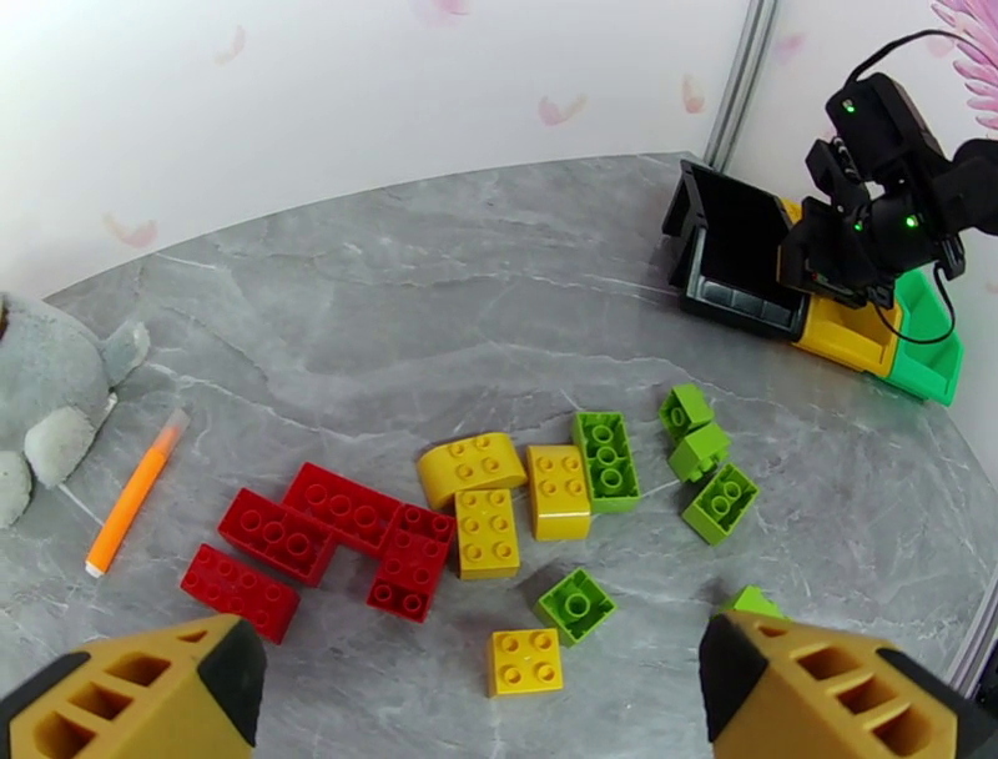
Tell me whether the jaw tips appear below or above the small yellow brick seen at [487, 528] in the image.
Below.

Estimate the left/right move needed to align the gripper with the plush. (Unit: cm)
28.2cm to the left.

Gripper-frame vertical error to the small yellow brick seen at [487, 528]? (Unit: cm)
11.4cm down.

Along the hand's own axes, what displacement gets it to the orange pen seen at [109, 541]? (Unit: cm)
23.8cm to the left, 11.6cm down and 12.5cm forward.

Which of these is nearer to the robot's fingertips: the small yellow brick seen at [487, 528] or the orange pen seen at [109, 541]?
The small yellow brick.

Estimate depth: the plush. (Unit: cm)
25.7cm.

